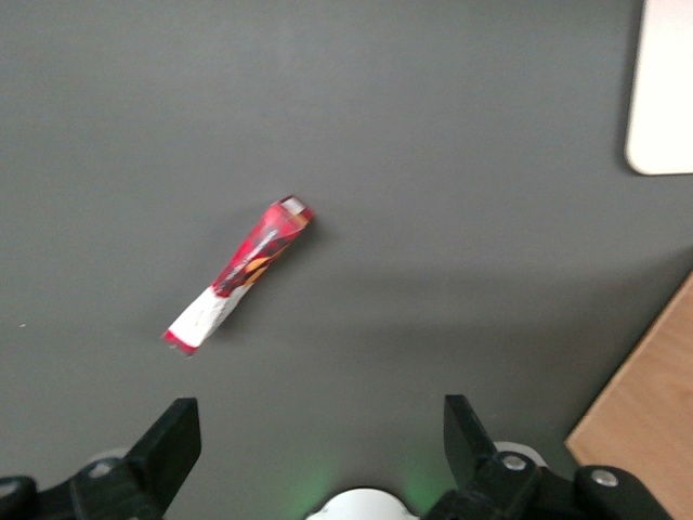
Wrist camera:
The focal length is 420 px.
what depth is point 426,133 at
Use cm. 52.2cm
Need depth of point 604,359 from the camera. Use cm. 59.8cm
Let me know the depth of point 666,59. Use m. 0.492m
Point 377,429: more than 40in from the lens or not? no
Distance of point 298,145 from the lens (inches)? 20.8in
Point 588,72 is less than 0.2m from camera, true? no
